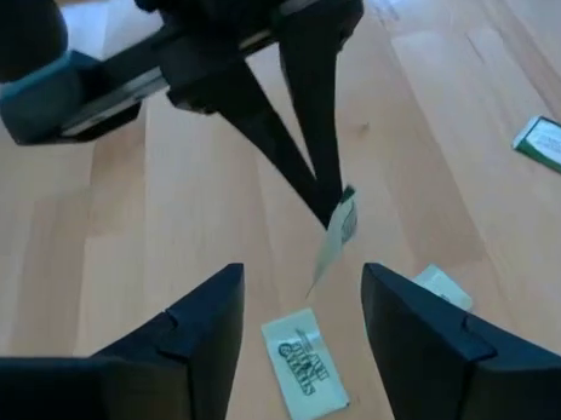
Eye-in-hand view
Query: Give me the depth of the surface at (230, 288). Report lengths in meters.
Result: The camera is 0.087m from the surface at (230, 288).
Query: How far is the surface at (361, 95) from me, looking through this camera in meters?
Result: Its depth is about 0.345m.
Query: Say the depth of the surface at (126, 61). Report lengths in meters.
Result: Approximately 0.153m.
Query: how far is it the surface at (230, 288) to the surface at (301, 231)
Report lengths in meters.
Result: ~0.201m
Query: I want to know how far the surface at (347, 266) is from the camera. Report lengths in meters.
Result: Looks like 0.269m.
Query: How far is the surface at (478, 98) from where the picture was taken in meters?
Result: The depth is 0.329m.
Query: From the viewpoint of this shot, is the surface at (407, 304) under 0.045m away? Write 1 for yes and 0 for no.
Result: 0
